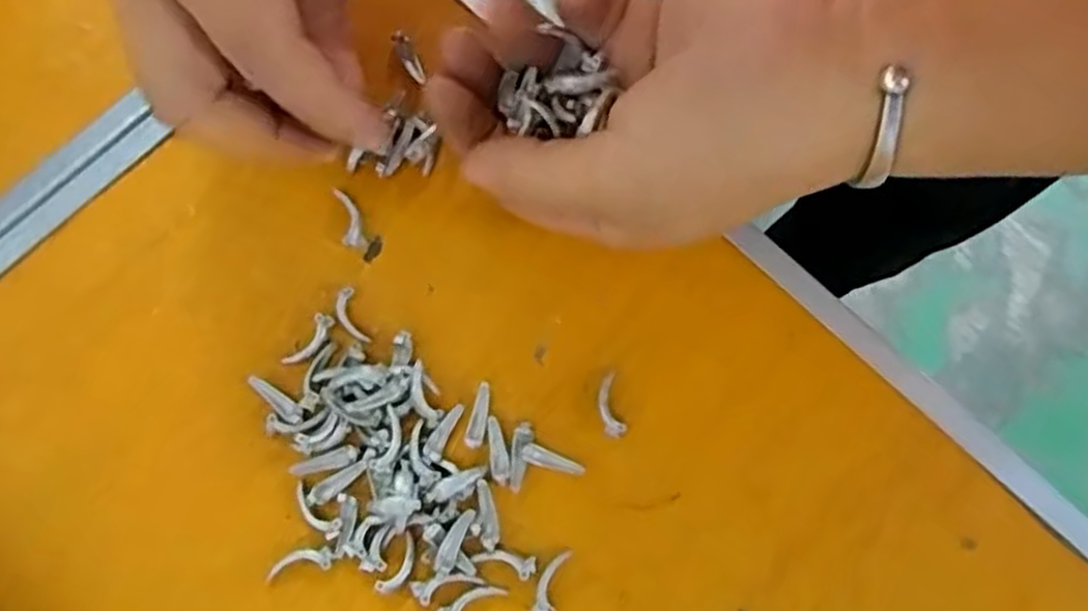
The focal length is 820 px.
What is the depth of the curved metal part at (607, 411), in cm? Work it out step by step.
Edge pixels: (604, 376), (618, 438)
Real size ≈ 2.0 cm
Size in the image = √((618 − 604)² + (438 − 376)²) = 64 px
Depth = focal length × real size ÷ size in the image = 820 × 2.0 ÷ 64 = 25.6 cm
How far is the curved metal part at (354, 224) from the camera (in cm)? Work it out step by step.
Edge pixels: (345, 191), (356, 250)
Real size ≈ 1.9 cm
Size in the image = √((356 − 345)² + (250 − 191)²) = 60 px
Depth = focal length × real size ÷ size in the image = 820 × 1.9 ÷ 60 = 26.0 cm
